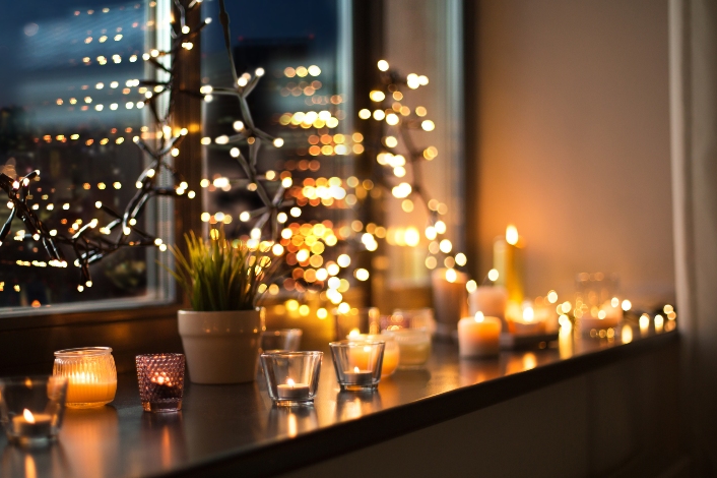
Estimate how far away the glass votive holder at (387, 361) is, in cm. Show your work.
Endpoints: (352, 333), (389, 376)
Physical size: about 10.6 cm
Size in pixels = sqrt((389 - 352)^2 + (376 - 333)^2) = 57 px
Focal length: about 850 px
Depth = focal length * physical size / size in pixels = 850 * 10.6 / 57 = 158.1 cm
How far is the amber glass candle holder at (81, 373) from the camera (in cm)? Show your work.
Endpoints: (52, 374), (117, 374)
Physical size: about 9.5 cm
Size in pixels = 117 - 52 = 65 px
Depth = focal length * physical size / size in pixels = 850 * 9.5 / 65 = 124.2 cm
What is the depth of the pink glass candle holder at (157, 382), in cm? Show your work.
Endpoints: (160, 353), (160, 412)
Physical size: about 8.3 cm
Size in pixels = 412 - 353 = 59 px
Depth = focal length * physical size / size in pixels = 850 * 8.3 / 59 = 119.6 cm
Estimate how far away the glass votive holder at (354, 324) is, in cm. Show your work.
Endpoints: (334, 326), (379, 318)
Physical size: about 10.4 cm
Size in pixels = sqrt((379 - 334)^2 + (326 - 318)^2) = 46 px
Depth = focal length * physical size / size in pixels = 850 * 10.4 / 46 = 192.2 cm
